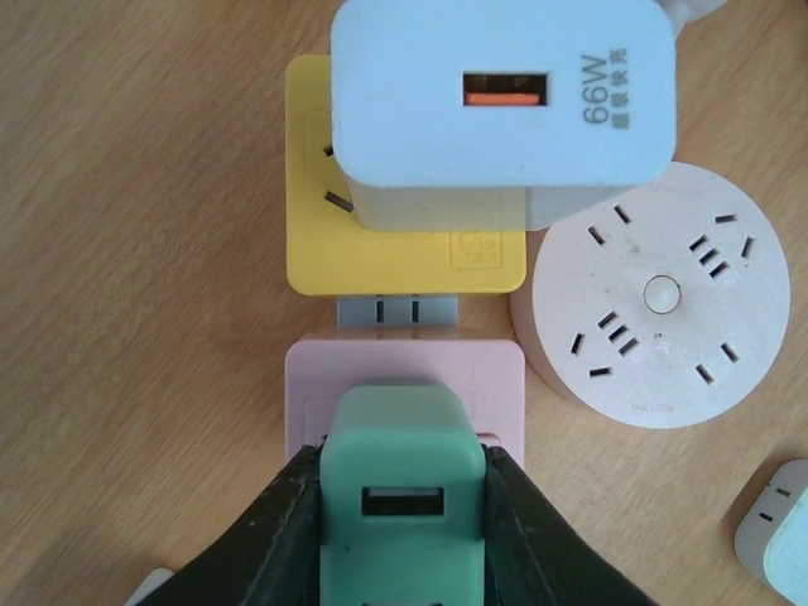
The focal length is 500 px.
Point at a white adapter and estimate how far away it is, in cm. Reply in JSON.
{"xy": [489, 114], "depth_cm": 7.0}
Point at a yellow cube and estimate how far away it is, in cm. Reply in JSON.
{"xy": [337, 258], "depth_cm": 11.8}
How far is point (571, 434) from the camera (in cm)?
20.9
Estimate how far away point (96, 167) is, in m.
0.199
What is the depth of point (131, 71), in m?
0.200
